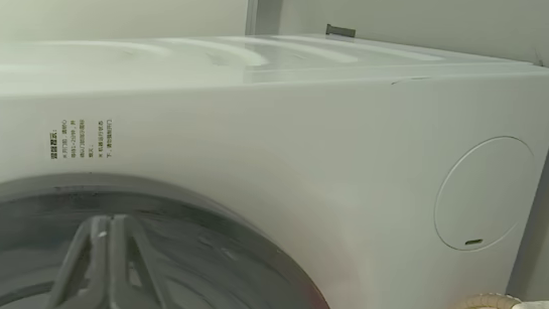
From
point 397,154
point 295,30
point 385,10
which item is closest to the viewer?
point 397,154

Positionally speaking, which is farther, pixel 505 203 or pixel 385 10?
pixel 385 10

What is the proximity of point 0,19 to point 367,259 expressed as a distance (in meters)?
0.764

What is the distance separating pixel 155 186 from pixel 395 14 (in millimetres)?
551

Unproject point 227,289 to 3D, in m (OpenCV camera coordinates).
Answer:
(-0.039, 0.116, 0.427)

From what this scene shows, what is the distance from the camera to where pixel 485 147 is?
523mm

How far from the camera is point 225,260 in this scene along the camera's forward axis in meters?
0.414

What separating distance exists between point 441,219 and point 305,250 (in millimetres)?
138

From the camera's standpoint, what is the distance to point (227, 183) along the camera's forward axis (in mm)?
423

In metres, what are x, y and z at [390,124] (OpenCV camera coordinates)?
(0.095, -0.024, 0.477)

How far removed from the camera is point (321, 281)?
1.599 feet

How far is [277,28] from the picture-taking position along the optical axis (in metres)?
1.133

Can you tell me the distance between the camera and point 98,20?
0.930 meters

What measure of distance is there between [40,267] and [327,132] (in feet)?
0.871

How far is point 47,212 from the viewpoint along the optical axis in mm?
343

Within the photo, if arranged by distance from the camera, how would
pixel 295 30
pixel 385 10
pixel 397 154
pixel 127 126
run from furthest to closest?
pixel 295 30 → pixel 385 10 → pixel 397 154 → pixel 127 126

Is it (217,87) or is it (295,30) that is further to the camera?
(295,30)

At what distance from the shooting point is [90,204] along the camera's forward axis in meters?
0.354

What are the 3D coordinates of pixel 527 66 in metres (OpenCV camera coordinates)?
(0.228, -0.078, 0.554)

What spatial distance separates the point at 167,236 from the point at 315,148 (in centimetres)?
14.9

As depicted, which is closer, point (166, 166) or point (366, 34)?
point (166, 166)

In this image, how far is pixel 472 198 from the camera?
532 millimetres

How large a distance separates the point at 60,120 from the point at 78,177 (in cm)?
4.5
